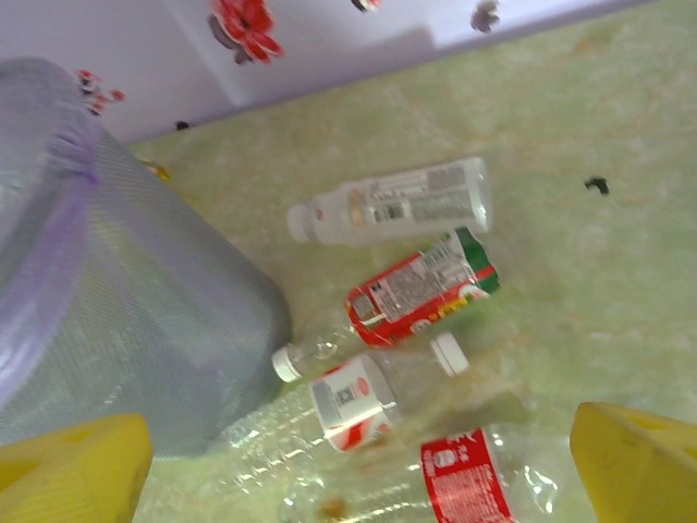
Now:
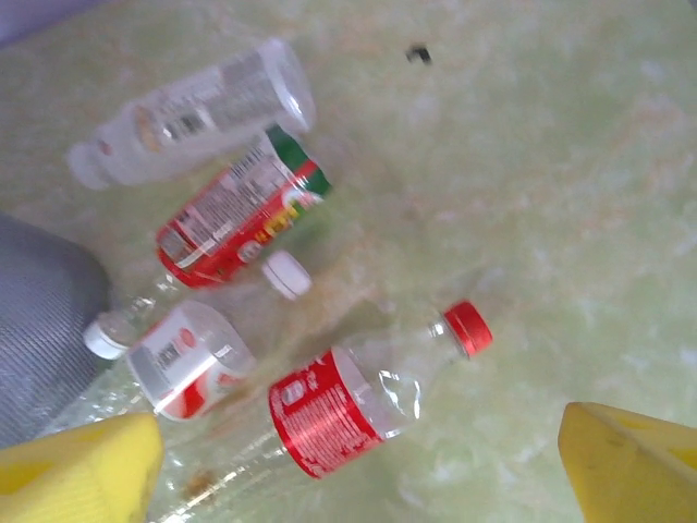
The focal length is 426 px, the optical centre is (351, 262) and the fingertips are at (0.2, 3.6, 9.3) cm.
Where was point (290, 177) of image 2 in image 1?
[470, 274]
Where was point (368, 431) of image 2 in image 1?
[504, 512]
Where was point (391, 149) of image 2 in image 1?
[557, 264]
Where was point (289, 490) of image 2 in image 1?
out of view
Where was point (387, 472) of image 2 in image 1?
out of view
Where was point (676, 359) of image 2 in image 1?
out of view
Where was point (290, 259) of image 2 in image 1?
[454, 342]
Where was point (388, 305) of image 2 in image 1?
[530, 403]
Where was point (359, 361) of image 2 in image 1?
[505, 448]
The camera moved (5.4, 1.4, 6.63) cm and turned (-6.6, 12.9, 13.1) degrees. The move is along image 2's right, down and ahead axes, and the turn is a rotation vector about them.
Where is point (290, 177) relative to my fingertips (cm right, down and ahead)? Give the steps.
Same point in image 1: (470, 274)
Lens distortion: small
Without the rotation = (470, 274) rotated by (6.6, -12.9, -13.1) degrees = (366, 210)
Disparity in x = 366 - 290 = 76 px
Pixels from centre = 366 - 351 = 15 px
Depth = (focal length * move right - pixels from centre * move ahead) / disparity = (426 * 5.4 - 15 * 6.63) / 76 = (2300.4 - 99.45) / 76 = 2200.95 / 76 = 29.0 cm
Right of the camera = (x - centre x) * depth / focal length = (290 - 351) * 29.0 / 426 = -4.2 cm
Down from the camera = (y - centre y) * depth / focal length = (177 - 262) * 29.0 / 426 = -5.8 cm
From the fingertips = (right, down, depth) - fingertips = (-4.2, -5.8, 29.0) - (0.2, 3.6, 9.3) = (-4.4, -9.4, 19.7) cm
Would the fingertips close on that exact spot? no
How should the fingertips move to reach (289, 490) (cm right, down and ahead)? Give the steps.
Same point in image 1: out of view, so can't triangulate
Depth by eye ~ 28.0 cm
Right of the camera ~ -4.2 cm
Down from the camera ~ 15.2 cm
From the fingertips = (right, down, depth) - fingertips = (-4.2, 15.2, 28.0) - (0.2, 3.6, 9.3) = (-4.4, 11.6, 18.7) cm
Would the fingertips close on that exact spot? no
